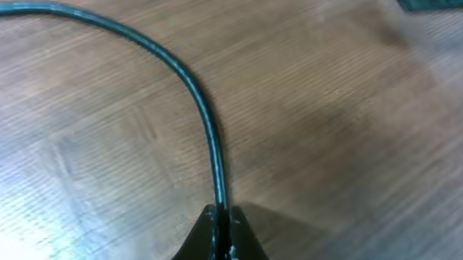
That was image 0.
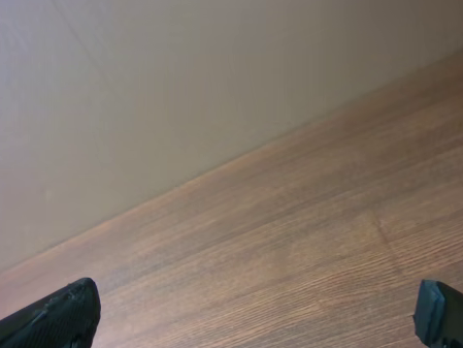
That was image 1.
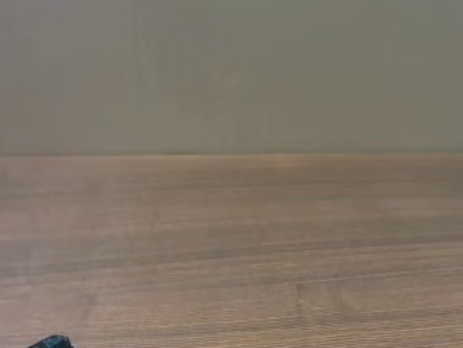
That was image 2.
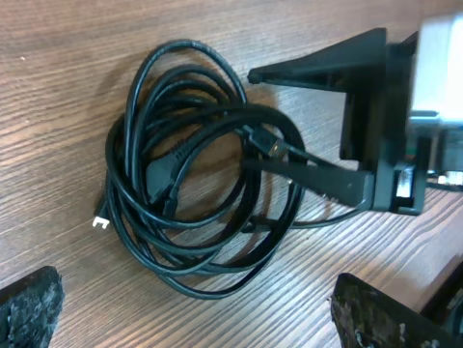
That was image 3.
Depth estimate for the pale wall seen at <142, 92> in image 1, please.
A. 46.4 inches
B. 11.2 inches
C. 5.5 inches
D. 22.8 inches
D. 22.8 inches
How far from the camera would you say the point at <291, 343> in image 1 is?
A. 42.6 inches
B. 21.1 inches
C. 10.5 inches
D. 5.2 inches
C. 10.5 inches
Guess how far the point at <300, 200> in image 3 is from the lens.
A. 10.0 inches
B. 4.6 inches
A. 10.0 inches
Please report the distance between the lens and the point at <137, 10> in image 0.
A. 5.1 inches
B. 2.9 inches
A. 5.1 inches
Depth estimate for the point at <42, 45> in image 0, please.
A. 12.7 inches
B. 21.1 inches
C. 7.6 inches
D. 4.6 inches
D. 4.6 inches
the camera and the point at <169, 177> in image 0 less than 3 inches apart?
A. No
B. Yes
A. No
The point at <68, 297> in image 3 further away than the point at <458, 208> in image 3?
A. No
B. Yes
A. No
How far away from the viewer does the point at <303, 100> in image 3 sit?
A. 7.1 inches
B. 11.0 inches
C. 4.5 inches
B. 11.0 inches
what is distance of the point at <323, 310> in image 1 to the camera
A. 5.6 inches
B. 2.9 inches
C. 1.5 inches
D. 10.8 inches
D. 10.8 inches
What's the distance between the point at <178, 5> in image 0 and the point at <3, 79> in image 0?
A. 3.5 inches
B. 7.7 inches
A. 3.5 inches
